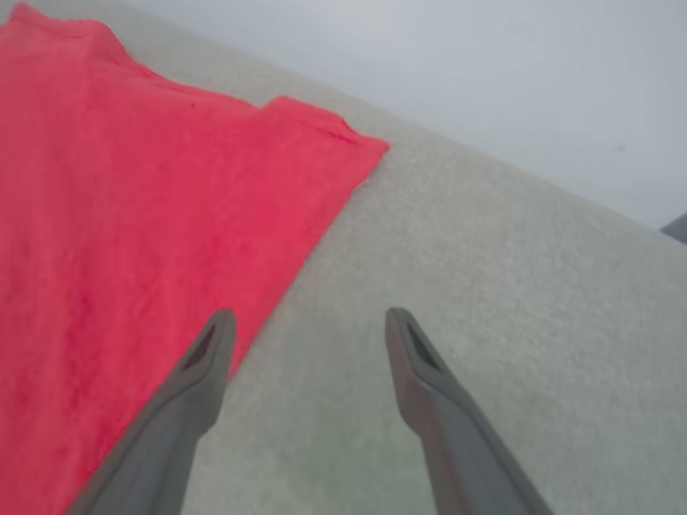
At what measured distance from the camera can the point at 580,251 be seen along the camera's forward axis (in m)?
0.266

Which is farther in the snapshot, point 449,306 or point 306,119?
point 306,119

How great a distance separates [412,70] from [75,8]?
0.348m

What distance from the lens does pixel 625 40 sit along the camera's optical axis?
321 mm

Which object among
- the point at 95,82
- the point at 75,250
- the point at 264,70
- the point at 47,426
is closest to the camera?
the point at 47,426

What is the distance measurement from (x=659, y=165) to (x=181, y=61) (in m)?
0.473

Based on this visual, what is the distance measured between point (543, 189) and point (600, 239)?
5.1 centimetres

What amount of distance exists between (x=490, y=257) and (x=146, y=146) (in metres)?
0.243

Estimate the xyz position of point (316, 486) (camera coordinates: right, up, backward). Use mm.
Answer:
(-13, -108, -173)

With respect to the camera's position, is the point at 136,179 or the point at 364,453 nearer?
the point at 364,453

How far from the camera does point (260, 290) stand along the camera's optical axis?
20.9 centimetres

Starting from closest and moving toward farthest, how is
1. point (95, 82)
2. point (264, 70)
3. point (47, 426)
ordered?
point (47, 426) → point (95, 82) → point (264, 70)

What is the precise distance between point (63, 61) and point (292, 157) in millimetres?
198

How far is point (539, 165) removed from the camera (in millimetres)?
452

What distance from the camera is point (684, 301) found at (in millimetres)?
266

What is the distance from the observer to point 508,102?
40.3 cm

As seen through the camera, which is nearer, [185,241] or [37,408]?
[37,408]

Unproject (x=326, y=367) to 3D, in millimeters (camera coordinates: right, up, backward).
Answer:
(-9, -58, -197)

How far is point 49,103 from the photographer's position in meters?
0.240

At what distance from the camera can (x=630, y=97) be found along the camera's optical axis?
356 millimetres

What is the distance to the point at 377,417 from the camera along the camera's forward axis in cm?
19.0

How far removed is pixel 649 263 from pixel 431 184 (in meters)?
0.160

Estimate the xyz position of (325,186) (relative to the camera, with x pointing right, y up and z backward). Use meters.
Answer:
(-0.012, 0.048, -0.249)
